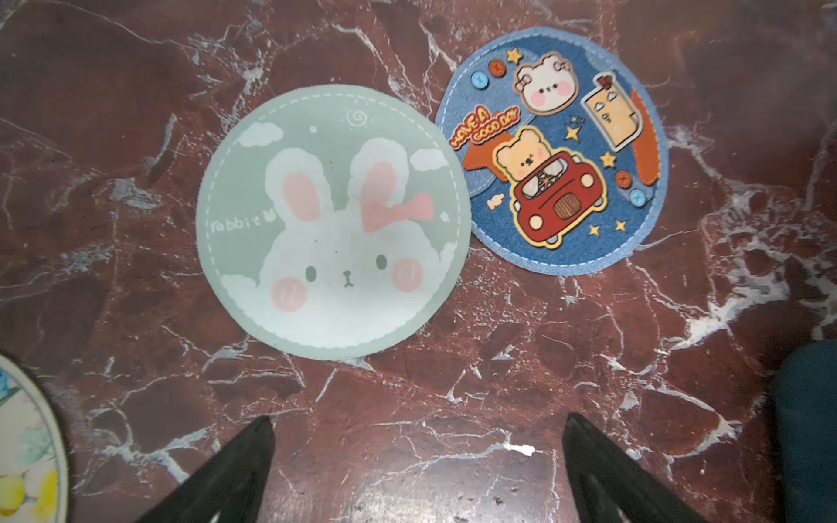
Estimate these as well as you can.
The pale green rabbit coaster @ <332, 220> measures 7.1 inches across.
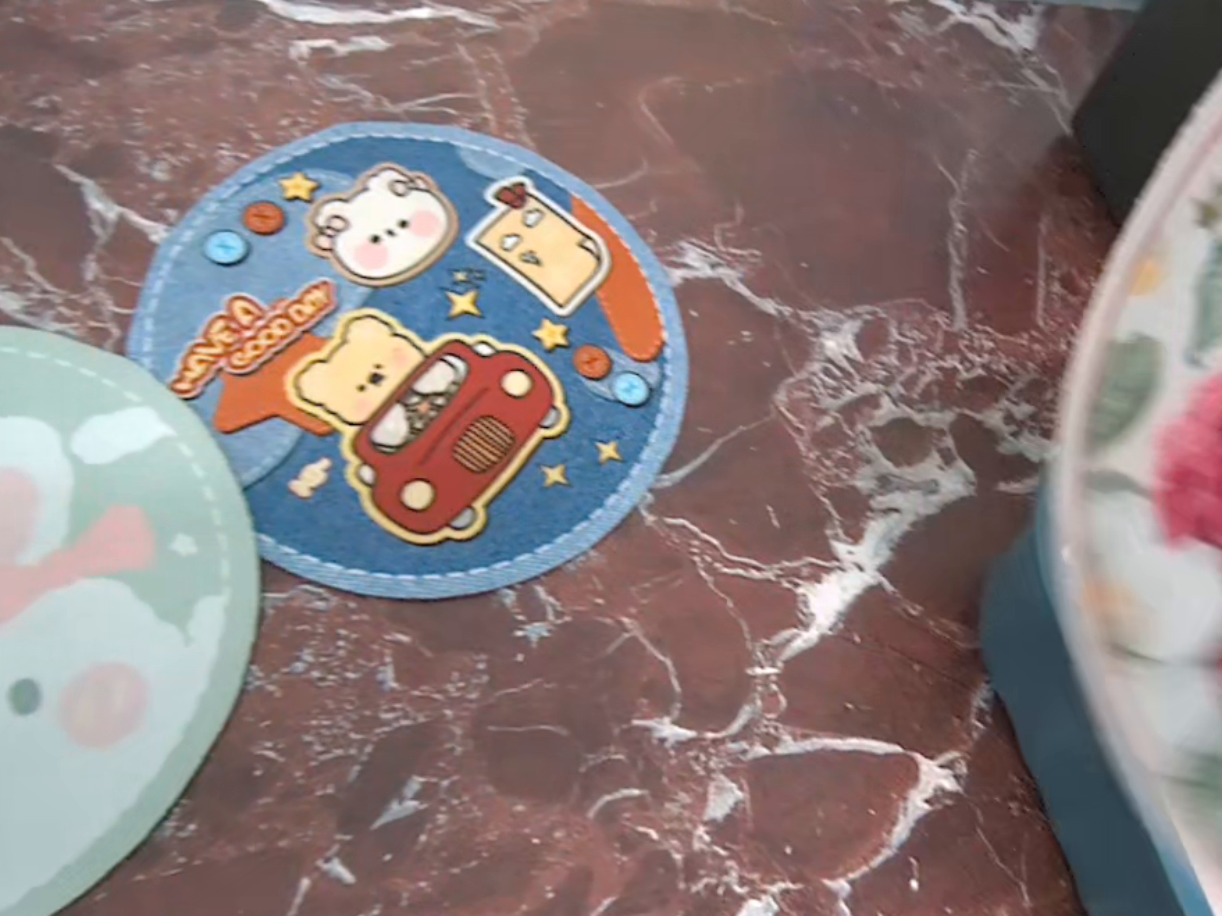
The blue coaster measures 6.6 inches across.
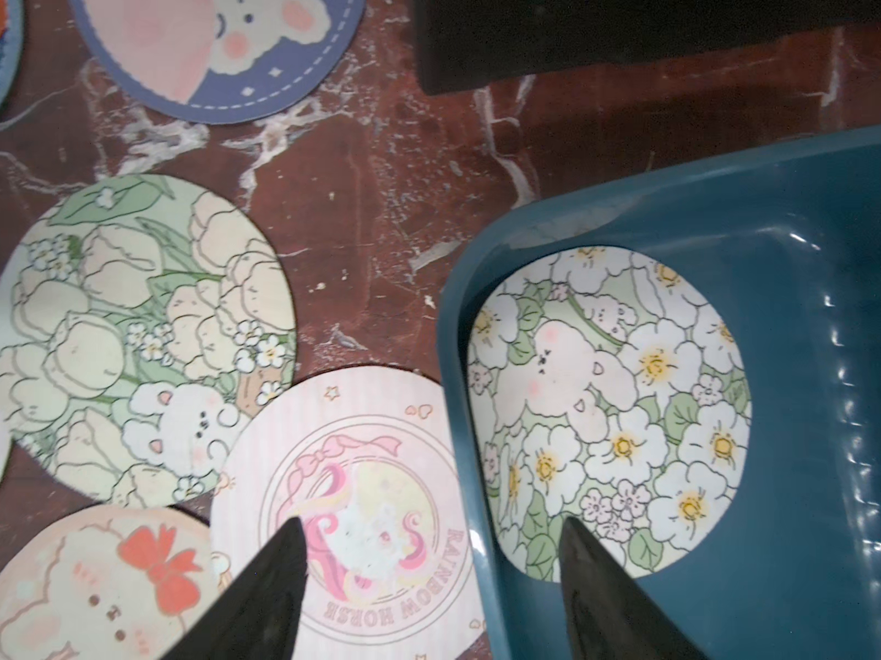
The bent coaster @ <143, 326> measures 6.6 inches across.
